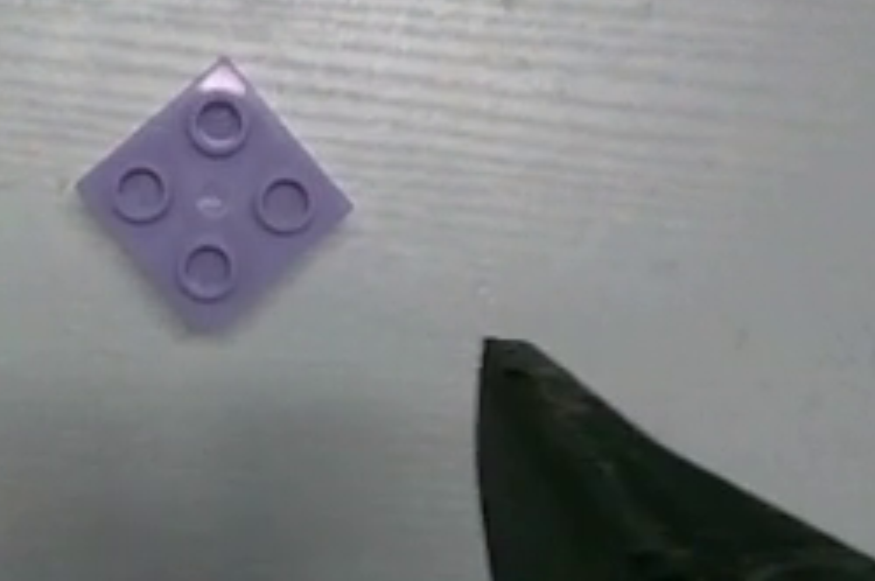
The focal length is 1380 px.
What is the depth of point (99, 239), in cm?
23.5
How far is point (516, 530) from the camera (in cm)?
12.6
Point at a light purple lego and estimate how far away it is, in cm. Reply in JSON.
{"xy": [215, 197], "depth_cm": 23.5}
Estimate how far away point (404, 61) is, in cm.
23.6
